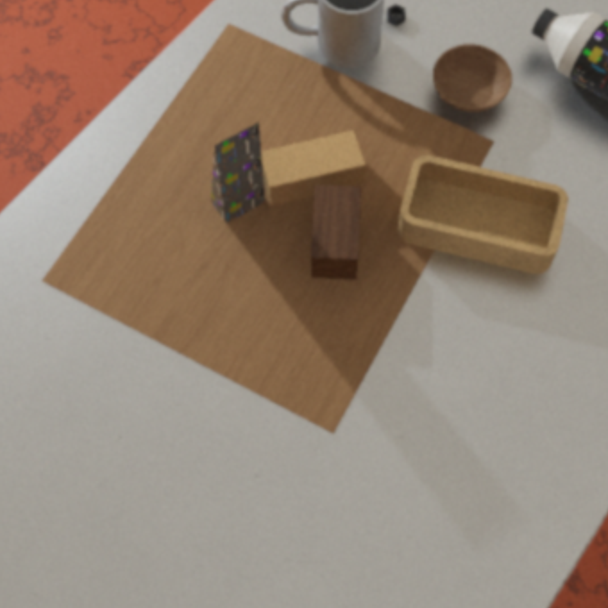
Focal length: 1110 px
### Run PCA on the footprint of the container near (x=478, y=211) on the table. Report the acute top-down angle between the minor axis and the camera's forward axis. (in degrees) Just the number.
15

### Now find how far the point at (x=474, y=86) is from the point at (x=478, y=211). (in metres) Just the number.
0.148

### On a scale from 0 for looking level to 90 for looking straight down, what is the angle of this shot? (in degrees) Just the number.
66

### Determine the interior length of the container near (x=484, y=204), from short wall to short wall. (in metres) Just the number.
0.134

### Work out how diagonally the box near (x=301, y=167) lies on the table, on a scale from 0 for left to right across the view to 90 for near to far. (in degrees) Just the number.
15

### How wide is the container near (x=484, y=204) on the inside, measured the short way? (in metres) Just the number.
0.062

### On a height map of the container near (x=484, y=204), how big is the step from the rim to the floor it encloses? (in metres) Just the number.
0.032

